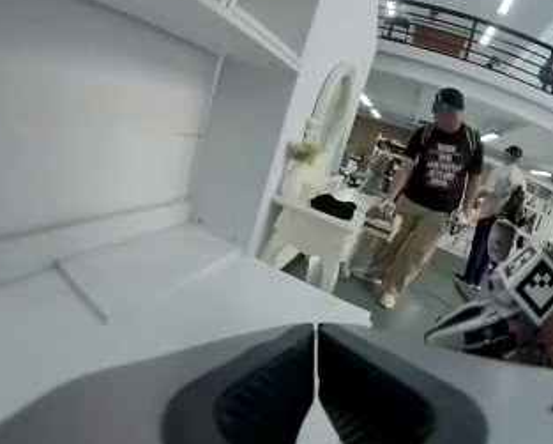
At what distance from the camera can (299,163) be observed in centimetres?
131.7

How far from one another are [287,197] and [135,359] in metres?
1.070

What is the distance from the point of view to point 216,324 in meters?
0.494

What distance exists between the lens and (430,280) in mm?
2717

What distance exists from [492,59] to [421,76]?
123.3 centimetres

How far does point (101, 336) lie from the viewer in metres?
0.387

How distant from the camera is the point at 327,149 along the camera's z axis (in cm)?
180.5

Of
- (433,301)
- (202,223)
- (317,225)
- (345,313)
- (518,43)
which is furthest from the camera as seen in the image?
(518,43)

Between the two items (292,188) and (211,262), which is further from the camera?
(292,188)

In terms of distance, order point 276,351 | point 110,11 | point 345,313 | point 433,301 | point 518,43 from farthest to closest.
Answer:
point 518,43 → point 433,301 → point 345,313 → point 110,11 → point 276,351

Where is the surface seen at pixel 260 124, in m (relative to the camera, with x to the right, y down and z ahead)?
(-0.043, -0.241, 0.638)

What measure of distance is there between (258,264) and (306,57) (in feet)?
1.785

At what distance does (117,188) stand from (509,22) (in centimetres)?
584.6

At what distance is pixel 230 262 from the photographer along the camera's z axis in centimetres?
70.0

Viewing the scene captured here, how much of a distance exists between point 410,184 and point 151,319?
181.2 centimetres

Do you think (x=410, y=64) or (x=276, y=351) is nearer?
(x=276, y=351)

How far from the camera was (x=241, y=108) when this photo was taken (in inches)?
25.66

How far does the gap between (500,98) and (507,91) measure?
0.151m

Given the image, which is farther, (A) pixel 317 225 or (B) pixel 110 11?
(A) pixel 317 225

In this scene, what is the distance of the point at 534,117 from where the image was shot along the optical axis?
2.625 m

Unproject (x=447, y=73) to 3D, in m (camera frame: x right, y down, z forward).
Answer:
(2.478, -2.172, 3.054)

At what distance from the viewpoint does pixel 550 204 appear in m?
3.186

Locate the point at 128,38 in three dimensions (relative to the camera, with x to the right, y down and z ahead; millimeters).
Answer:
(-298, -345, 420)
